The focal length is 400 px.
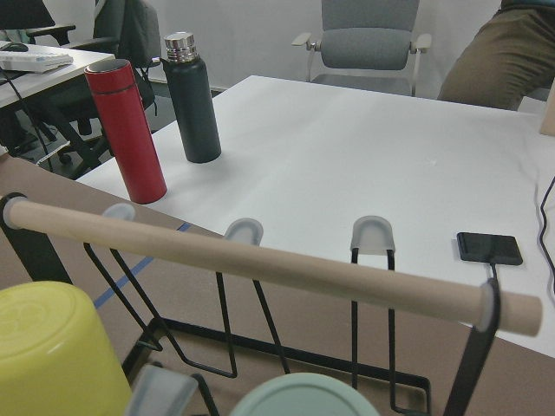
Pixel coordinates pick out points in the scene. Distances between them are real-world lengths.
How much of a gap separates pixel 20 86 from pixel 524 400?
1.46 meters

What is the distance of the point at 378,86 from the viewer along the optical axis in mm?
1831

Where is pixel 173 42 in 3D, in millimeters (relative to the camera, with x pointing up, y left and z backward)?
(271, 168, -652)

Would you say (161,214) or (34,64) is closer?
(161,214)

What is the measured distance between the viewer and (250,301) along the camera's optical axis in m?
0.37

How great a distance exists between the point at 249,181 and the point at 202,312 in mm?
380

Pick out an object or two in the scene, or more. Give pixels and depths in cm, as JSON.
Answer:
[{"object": "wooden bar", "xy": [260, 261], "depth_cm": 16.3}]

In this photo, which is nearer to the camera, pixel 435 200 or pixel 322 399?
pixel 322 399

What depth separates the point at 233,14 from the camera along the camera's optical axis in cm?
242.0

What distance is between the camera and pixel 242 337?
32.5cm

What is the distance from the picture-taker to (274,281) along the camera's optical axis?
163 millimetres

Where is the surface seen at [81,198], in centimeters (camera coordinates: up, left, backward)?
(1.5, 25.4, -52.3)

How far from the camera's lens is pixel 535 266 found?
1.687ft

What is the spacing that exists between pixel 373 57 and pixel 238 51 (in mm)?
1012

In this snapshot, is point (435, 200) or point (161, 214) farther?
point (435, 200)

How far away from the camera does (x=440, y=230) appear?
579 mm

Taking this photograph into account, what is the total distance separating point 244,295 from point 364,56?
176.9 cm

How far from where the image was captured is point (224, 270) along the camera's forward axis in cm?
16.9
